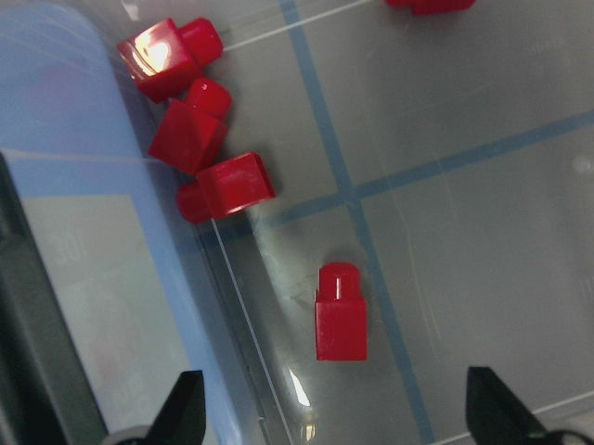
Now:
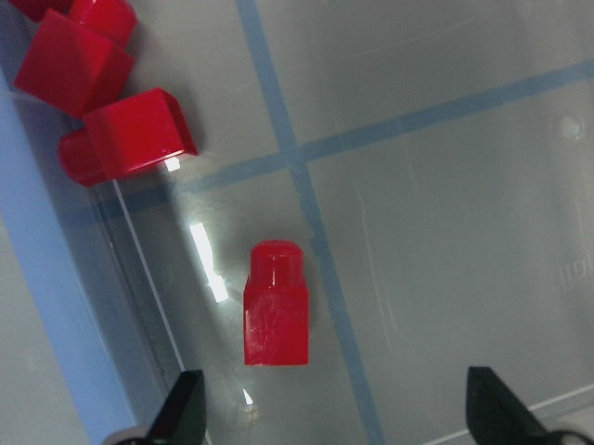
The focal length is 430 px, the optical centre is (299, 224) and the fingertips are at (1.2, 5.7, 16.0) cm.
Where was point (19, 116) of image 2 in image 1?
[149, 174]
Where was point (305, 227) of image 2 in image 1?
[360, 251]
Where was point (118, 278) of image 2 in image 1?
[215, 294]
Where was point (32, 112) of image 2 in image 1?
[155, 170]
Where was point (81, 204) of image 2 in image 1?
[188, 236]
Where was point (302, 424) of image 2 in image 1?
[363, 413]
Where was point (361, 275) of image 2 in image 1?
[408, 290]
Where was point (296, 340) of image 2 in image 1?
[357, 341]
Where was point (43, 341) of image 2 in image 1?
[177, 338]
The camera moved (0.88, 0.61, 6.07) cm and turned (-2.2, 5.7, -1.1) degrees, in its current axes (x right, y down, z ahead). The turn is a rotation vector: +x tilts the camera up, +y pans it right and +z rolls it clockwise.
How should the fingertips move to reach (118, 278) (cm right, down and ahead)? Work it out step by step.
In image 1: (215, 294)
Lens distortion: small
With the camera's turn undone = (215, 294) rotated by (2.2, -5.7, 1.1) degrees = (169, 277)
Shift in x = 169 − 118 = 51 px
Pixels from centre = 169 − 299 = -130 px
Depth = (focal length × move right − pixels from centre × move ahead) / shift = (430 × 0.88 − (-130) × 6.07) / 51 = (378.4 − (-789.1)) / 51 = 1167.5 / 51 = 22.9 cm
Right of the camera = (x − centre x) × depth / focal length = (118 − 299) × 22.9 / 430 = -9.6 cm
Down from the camera = (y − centre y) × depth / focal length = (278 − 224) × 22.9 / 430 = 2.9 cm
From the fingertips = (right, down, depth) − fingertips = (-9.6, 2.9, 22.9) − (1.2, 5.7, 16.0) = (-10.8, -2.8, 6.9) cm
Between the fingers? no
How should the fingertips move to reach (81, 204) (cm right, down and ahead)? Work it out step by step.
In image 1: (188, 236)
Lens distortion: small
With the camera's turn undone = (188, 236) rotated by (2.2, -5.7, 1.1) degrees = (141, 217)
Shift in x = 141 − 81 = 60 px
Pixels from centre = 141 − 299 = -158 px
Depth = (focal length × move right − pixels from centre × move ahead) / shift = (430 × 0.88 − (-158) × 6.07) / 60 = (378.4 − (-959.06)) / 60 = 1337.46 / 60 = 22.3 cm
Right of the camera = (x − centre x) × depth / focal length = (81 − 299) × 22.3 / 430 = -11.3 cm
Down from the camera = (y − centre y) × depth / focal length = (204 − 224) × 22.3 / 430 = -1.0 cm
From the fingertips = (right, down, depth) − fingertips = (-11.3, -1.0, 22.3) − (1.2, 5.7, 16.0) = (-12.5, -6.7, 6.3) cm
Between the fingers? no
